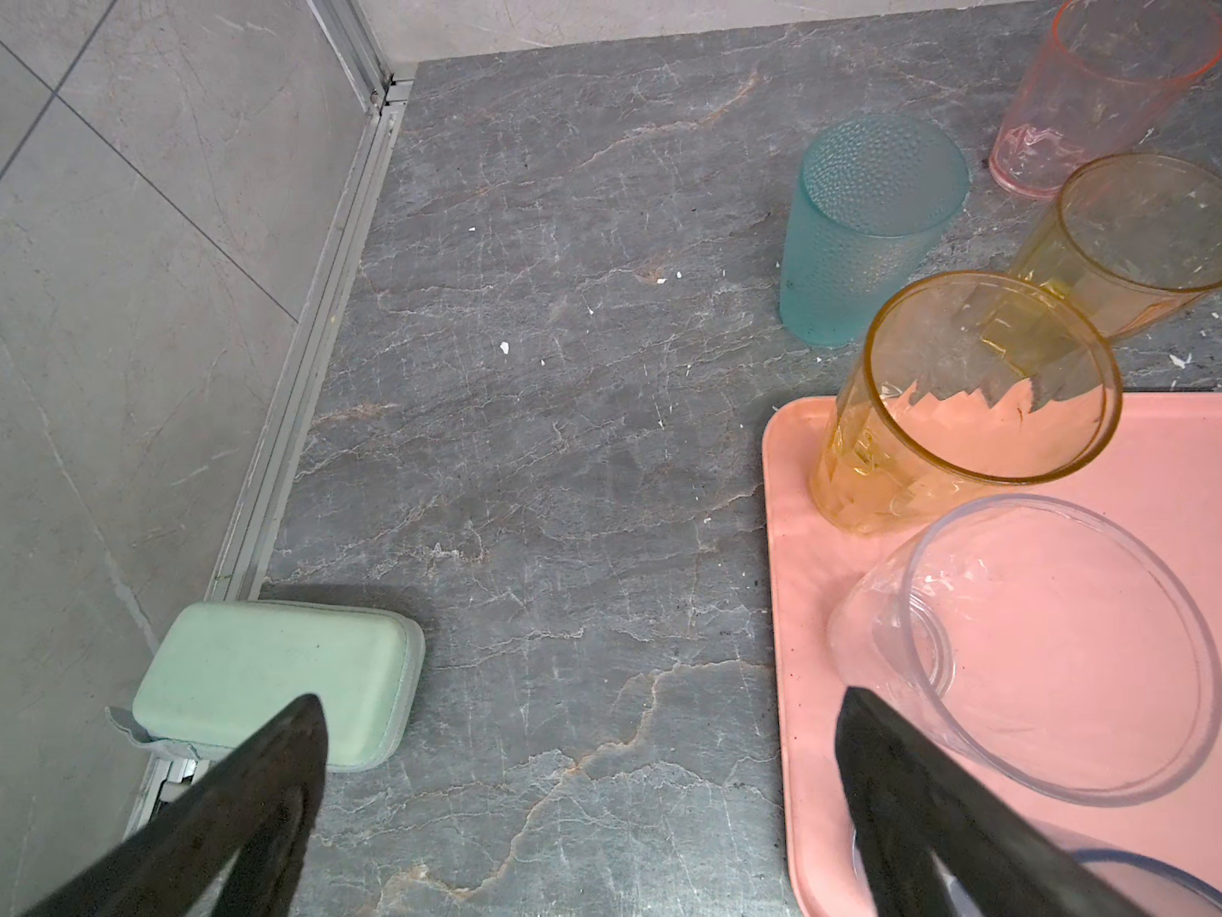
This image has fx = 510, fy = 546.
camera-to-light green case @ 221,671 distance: 298 mm.
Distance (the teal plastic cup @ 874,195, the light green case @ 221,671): 438 mm.
